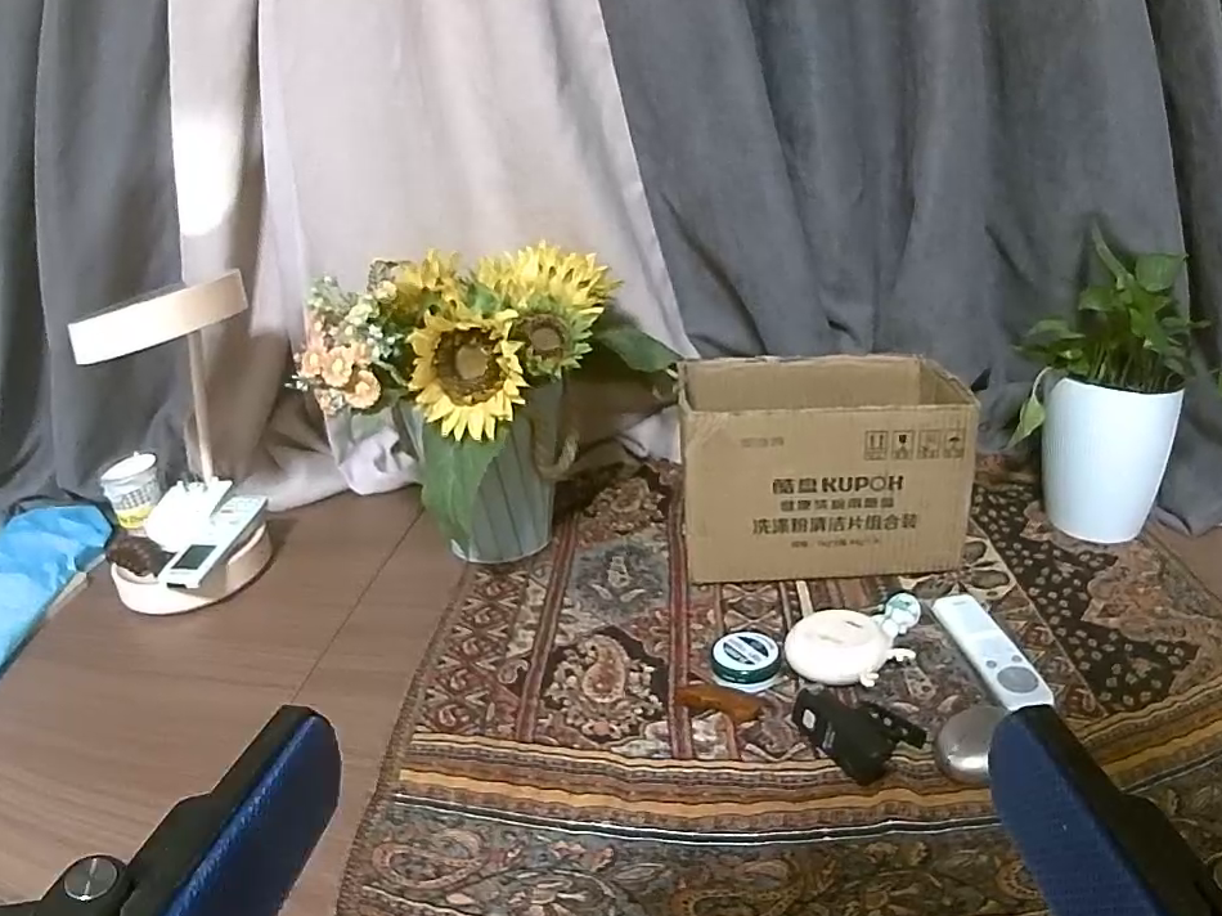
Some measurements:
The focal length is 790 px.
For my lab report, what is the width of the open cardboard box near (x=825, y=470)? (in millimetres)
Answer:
230 mm
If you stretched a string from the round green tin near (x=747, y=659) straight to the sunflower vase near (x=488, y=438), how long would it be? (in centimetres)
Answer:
24.0 cm
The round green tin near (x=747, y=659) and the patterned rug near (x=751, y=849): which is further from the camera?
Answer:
the round green tin
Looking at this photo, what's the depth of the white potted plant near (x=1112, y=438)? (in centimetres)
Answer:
60.6 cm
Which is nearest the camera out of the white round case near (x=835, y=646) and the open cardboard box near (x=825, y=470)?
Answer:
the white round case
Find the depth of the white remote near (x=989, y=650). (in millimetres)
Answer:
513 mm
